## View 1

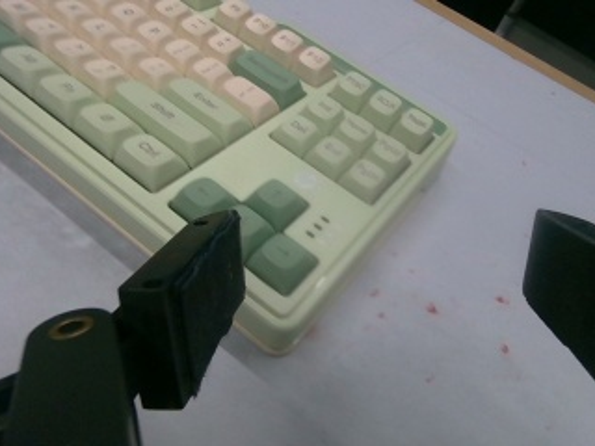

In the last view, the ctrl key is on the left.
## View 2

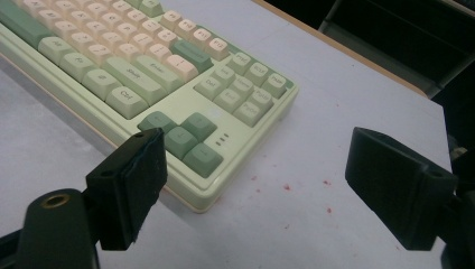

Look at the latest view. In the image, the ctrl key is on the left.
